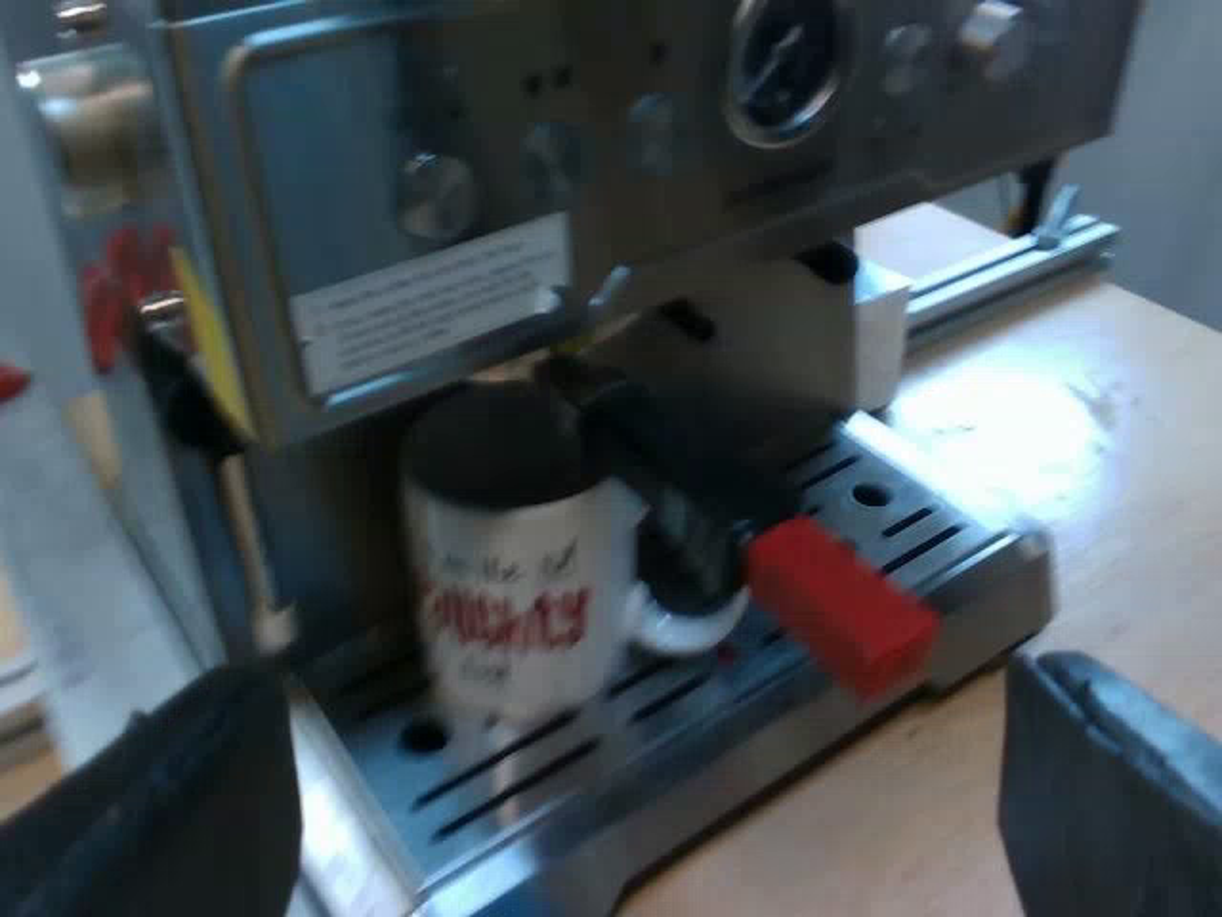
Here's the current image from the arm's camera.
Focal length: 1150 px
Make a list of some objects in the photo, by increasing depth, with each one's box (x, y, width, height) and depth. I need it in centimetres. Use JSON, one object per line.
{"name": "silver espresso machine", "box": [4, 0, 1136, 917], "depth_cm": 24.0}
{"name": "black portafilter", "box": [537, 355, 402, 342], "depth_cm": 28.5}
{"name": "white mug", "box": [403, 478, 345, 242], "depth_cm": 39.2}

